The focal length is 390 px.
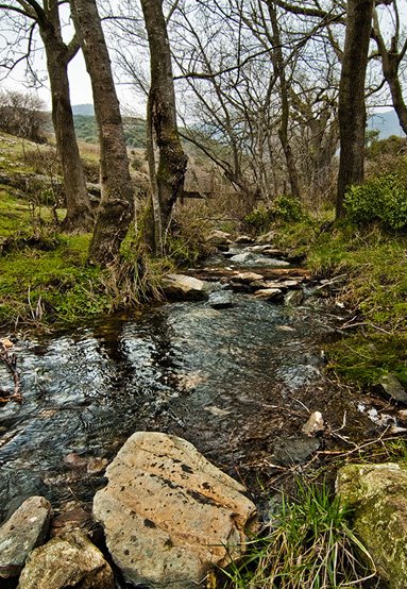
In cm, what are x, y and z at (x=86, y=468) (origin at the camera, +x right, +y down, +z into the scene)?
(-69, 103, 239)

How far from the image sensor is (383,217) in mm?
6772

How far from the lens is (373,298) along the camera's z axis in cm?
483

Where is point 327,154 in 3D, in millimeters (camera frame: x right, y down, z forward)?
(6430, -7207, 19897)

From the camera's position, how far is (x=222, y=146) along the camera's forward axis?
20.5m

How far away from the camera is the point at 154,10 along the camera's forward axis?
284 inches

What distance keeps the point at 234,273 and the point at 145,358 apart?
372 centimetres

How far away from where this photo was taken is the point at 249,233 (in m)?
14.3

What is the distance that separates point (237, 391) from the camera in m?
3.21

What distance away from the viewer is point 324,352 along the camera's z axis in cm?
374

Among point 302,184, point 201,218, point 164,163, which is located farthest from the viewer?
point 302,184

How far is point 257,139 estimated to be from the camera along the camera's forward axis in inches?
673

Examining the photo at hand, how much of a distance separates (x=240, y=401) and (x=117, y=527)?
4.84 feet

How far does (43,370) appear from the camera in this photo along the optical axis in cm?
377

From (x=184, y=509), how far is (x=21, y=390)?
2.14m

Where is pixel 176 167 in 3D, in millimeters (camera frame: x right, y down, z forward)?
(-487, -2387, 7416)

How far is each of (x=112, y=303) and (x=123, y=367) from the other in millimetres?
1871

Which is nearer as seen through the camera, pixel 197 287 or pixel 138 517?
pixel 138 517

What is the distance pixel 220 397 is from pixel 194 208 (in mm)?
10578

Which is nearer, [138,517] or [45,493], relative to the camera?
[138,517]

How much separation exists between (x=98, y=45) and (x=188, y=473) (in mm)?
6114

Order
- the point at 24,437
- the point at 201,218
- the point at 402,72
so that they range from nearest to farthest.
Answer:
1. the point at 24,437
2. the point at 201,218
3. the point at 402,72

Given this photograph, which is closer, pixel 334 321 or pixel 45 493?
pixel 45 493
